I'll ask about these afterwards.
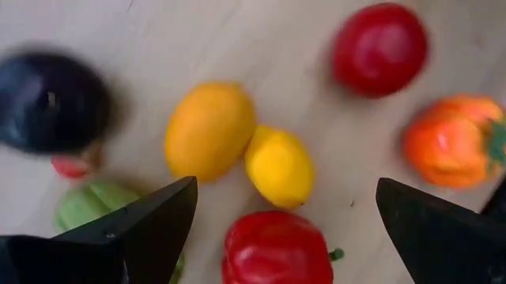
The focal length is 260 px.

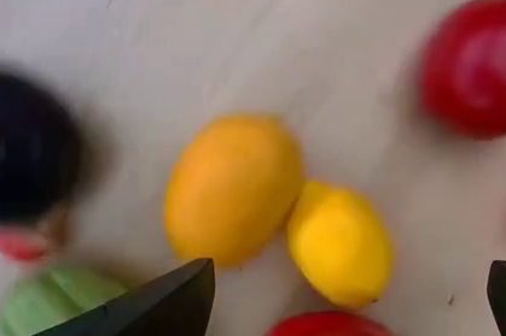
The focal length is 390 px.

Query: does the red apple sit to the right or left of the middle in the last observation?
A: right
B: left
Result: A
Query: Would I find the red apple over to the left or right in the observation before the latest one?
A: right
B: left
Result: A
